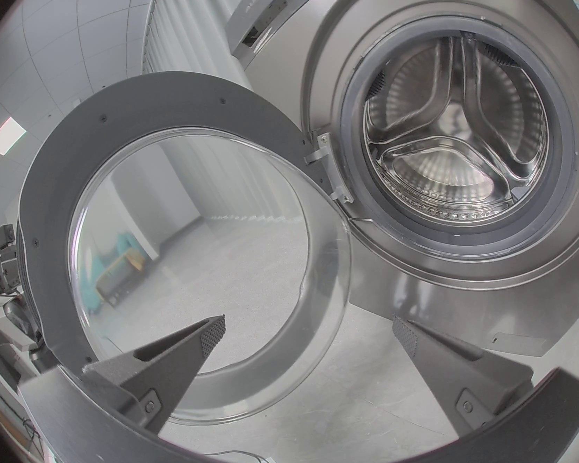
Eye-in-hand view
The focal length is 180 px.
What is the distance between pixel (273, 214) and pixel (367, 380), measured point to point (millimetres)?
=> 1359
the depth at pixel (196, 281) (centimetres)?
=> 126.3
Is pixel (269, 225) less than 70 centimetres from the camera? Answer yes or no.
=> No.
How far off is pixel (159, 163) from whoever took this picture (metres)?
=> 2.550
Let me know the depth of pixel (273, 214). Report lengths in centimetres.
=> 156.0
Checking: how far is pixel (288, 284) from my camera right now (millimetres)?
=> 825
